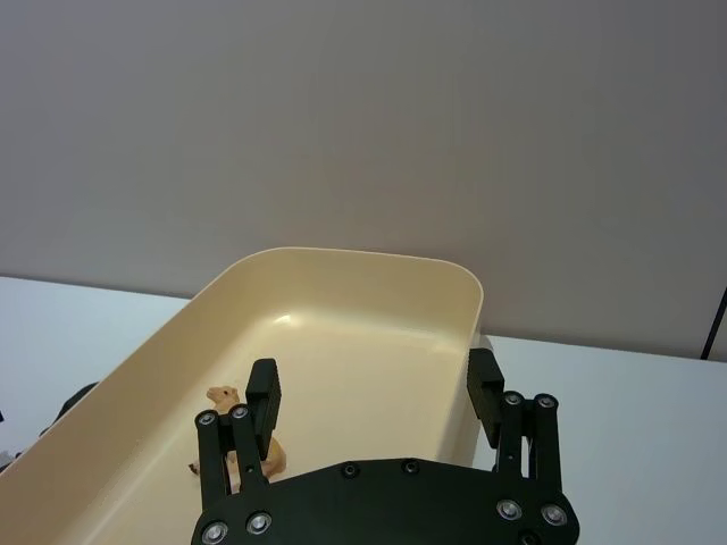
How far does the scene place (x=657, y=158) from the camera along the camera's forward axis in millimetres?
283

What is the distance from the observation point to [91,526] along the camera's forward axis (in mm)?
313

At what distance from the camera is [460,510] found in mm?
103

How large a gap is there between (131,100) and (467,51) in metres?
0.30

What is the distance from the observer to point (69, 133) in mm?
447

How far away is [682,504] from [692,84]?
0.25 metres

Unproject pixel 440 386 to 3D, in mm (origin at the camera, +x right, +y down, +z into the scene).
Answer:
(64, 93, 367)

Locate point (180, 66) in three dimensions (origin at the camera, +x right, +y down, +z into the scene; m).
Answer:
(-0.147, -0.167, 0.359)

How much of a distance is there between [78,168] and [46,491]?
1.080 feet

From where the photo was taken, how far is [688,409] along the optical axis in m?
0.32

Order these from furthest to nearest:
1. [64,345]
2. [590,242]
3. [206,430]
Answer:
[64,345]
[590,242]
[206,430]

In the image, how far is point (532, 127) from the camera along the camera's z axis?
298 millimetres

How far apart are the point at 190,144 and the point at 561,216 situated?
323 millimetres

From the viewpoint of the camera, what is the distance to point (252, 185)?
41.3 cm

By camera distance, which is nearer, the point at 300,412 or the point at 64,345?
the point at 300,412

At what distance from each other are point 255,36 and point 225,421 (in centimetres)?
28.4

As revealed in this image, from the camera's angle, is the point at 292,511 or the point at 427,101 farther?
the point at 427,101

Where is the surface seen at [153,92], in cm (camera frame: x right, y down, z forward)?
(-18.0, -15.6, 38.3)

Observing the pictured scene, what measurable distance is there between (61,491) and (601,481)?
0.36 m

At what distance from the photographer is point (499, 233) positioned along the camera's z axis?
0.36m

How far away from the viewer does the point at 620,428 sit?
32.1cm

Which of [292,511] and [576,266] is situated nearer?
[292,511]

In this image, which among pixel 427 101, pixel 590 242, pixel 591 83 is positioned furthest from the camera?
pixel 590 242
